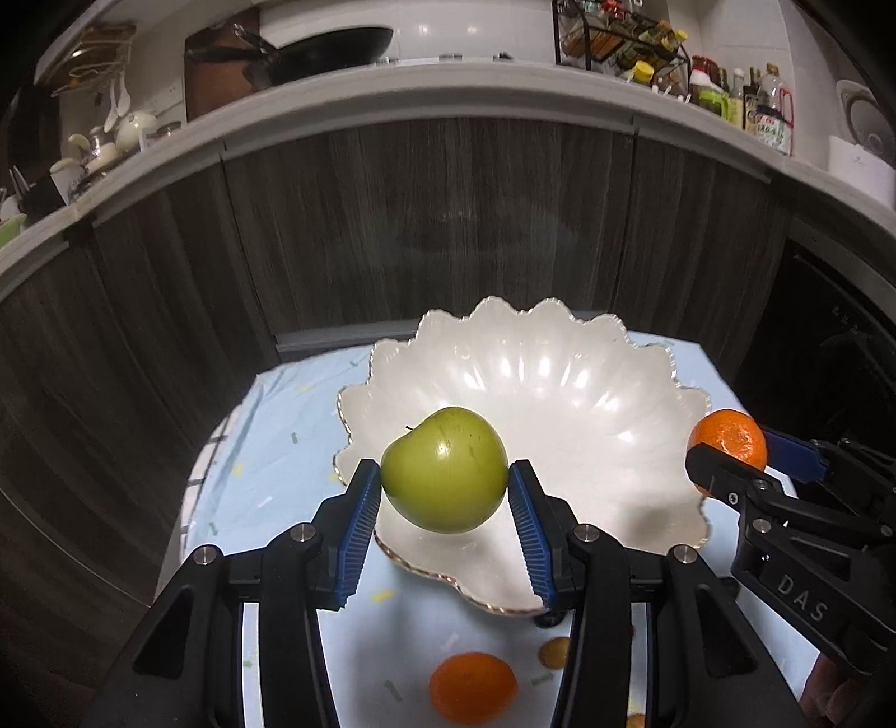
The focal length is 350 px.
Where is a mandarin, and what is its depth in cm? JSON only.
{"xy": [728, 443], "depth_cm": 11.2}
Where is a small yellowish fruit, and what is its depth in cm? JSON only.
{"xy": [555, 653], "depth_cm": 14.5}
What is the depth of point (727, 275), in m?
0.486
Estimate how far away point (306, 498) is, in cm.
24.8
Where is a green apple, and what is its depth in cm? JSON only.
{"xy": [446, 468], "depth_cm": 10.4}
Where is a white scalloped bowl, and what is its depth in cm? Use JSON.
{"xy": [560, 392], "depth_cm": 32.0}
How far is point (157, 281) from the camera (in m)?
0.435
